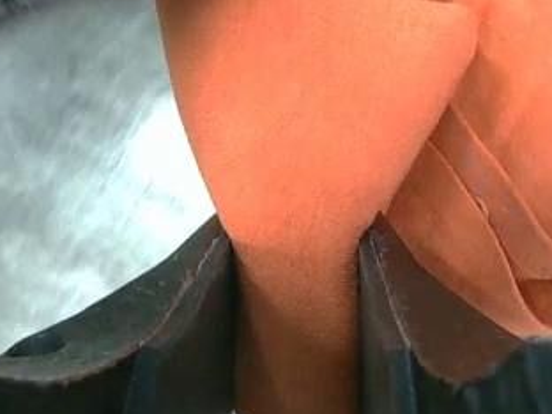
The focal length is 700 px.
In the real scene, the point at x=257, y=335 and the point at x=459, y=27 are separated by 7 cm, point to point.
The depth of the point at x=459, y=27 is 13 cm.
The distance from the camera to the point at x=181, y=110 comes out to 14 cm.
In camera coordinates, the point at x=236, y=158 has a depth of 13 cm.
